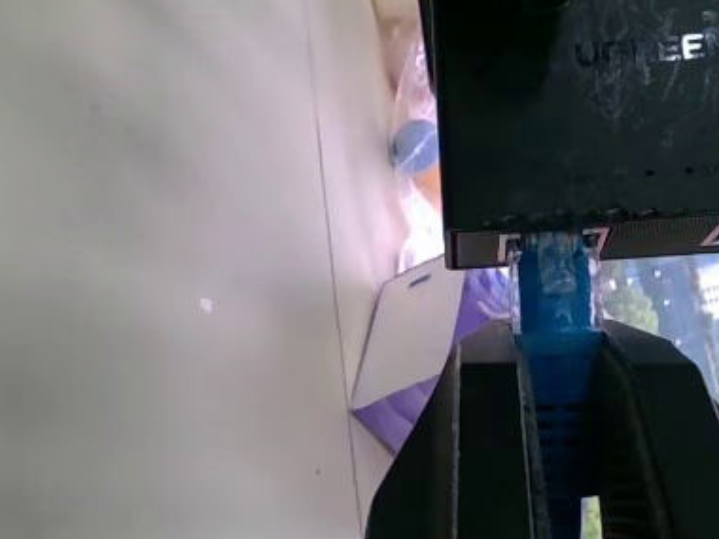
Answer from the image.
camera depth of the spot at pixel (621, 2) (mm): 97
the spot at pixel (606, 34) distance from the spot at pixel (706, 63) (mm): 13
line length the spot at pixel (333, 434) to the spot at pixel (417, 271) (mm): 128
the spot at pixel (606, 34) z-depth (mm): 96
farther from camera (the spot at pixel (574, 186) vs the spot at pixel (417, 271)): spot at pixel (417, 271)
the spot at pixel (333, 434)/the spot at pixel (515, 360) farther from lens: spot at pixel (333, 434)
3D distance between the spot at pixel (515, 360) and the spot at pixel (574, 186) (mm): 24
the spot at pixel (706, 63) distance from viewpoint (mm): 93
